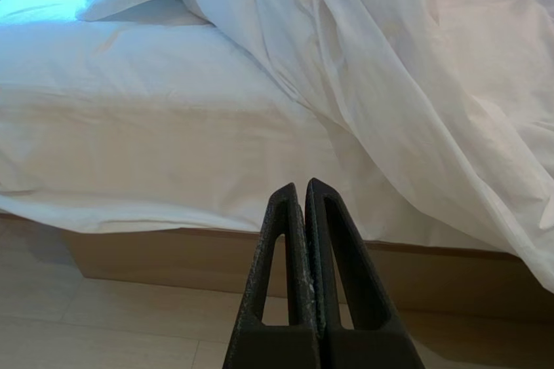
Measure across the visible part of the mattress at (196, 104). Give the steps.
Actual size ~ 35.5 cm
Edges: (192, 227), (200, 19)
Size in pixels = sqrt((200 - 192)**2 + (227 - 19)**2) = 208 px
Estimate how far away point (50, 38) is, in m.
0.712
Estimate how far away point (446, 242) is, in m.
0.677
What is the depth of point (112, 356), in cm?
91.5
